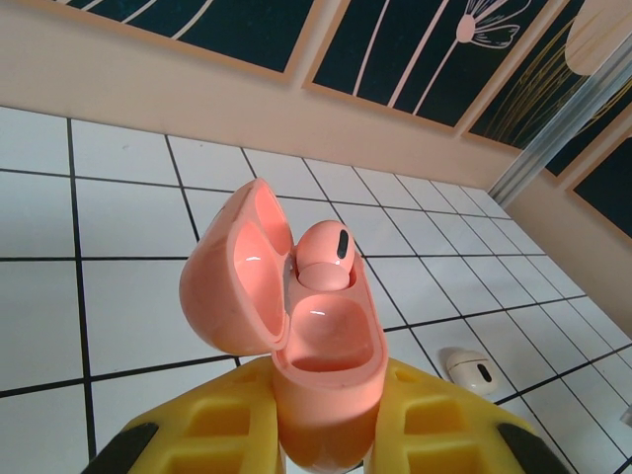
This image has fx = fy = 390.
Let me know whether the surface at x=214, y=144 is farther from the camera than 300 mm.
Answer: Yes.
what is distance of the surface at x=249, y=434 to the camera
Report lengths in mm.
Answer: 62 mm or so.
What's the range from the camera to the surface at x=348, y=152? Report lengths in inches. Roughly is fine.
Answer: It's about 24 in away.
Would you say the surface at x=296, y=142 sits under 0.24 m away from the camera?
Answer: No.
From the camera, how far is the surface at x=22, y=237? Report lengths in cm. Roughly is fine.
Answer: Its depth is about 29 cm.
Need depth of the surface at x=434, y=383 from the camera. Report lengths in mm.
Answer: Its depth is about 75 mm.
